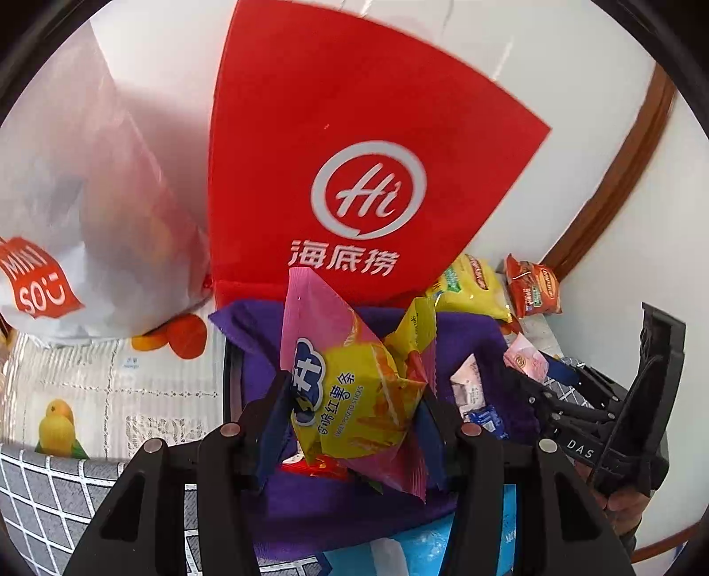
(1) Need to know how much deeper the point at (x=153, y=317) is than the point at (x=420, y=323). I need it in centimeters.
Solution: 9.0 cm.
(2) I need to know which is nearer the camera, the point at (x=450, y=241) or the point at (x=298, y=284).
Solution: The point at (x=298, y=284).
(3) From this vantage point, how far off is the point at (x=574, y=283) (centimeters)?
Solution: 50.0 cm.
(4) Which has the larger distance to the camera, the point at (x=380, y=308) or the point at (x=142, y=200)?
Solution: The point at (x=380, y=308).
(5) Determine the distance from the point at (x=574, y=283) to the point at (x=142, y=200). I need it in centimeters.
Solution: 78.6 cm.
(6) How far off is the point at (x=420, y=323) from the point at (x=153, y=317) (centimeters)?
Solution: 22.7 cm.
